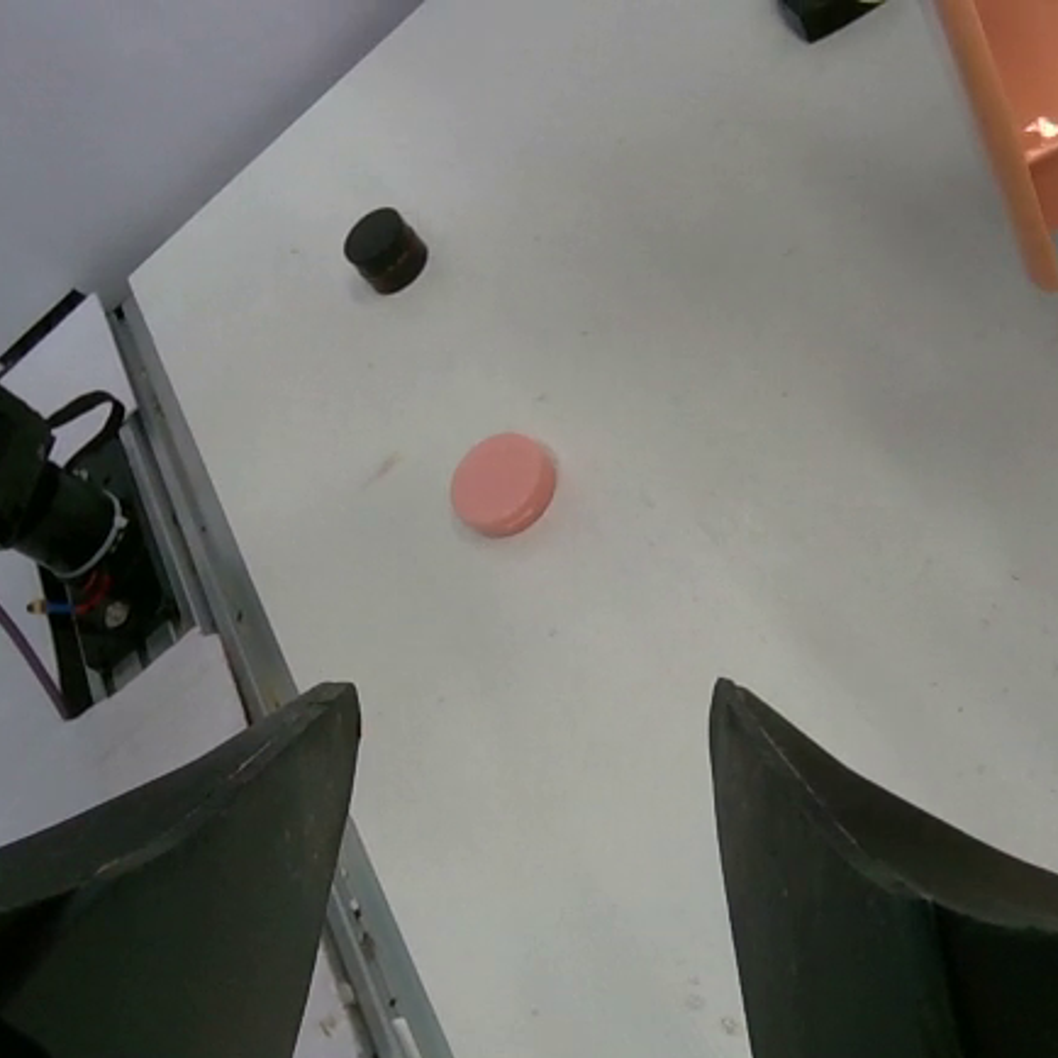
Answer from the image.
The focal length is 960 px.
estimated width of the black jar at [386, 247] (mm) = 53
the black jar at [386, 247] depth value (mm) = 605
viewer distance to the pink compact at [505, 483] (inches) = 19
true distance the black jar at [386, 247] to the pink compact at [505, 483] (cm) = 22
